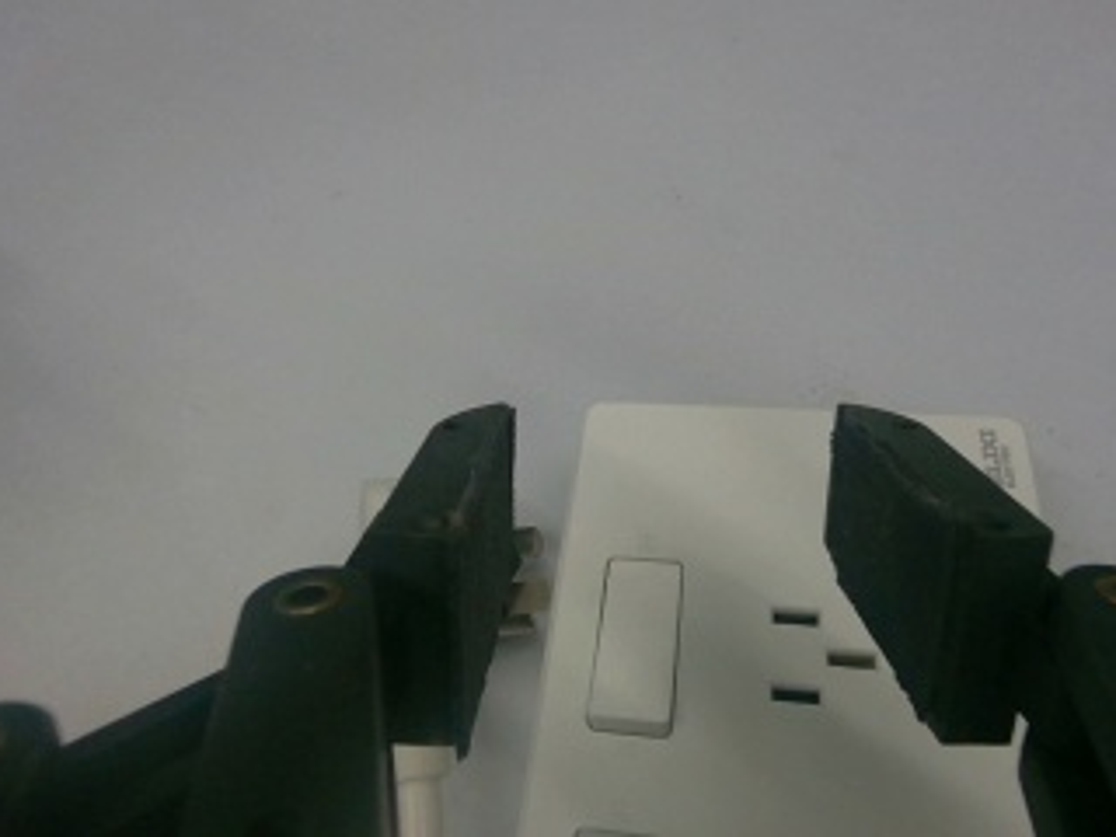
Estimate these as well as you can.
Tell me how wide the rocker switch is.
0.014 m

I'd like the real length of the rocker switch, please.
0.030 m

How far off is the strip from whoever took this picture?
0.128 m

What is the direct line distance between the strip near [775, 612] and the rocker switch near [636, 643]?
0.024 m

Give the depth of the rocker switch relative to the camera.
0.128 m

